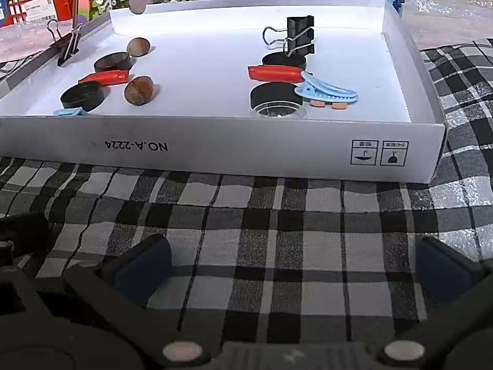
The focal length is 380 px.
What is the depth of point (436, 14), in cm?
40.5
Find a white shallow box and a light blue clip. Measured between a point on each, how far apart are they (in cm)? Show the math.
White shallow box: pixel (198, 125), depth ≈ 17.6 cm
Light blue clip: pixel (314, 90), depth ≈ 24.1 cm
Difference in the image plane ≈ 6.4 cm
Depth difference = 24.1 − 17.6 = 6.5 cm
Straight-line distance = √(difference in the image plane² + depth difference²) = √(6.4² + 6.5²) = 9.1 cm
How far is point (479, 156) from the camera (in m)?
0.189
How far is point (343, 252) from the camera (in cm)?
15.2
